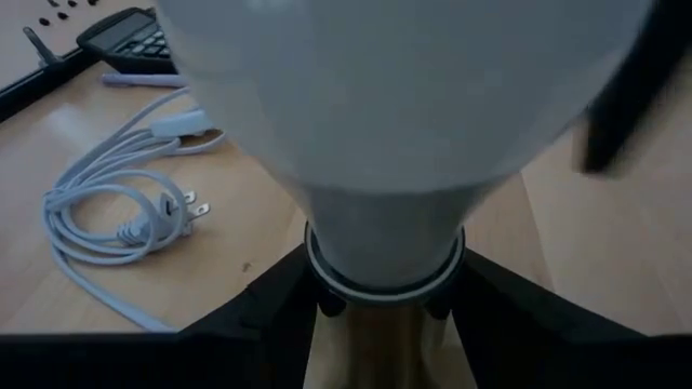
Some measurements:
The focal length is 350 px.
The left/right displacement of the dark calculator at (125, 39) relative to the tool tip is 25.7 centimeters left.
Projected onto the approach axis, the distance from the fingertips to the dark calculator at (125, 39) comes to 32.2 centimeters.
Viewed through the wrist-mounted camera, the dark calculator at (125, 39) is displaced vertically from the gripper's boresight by 8.9 centimeters up.
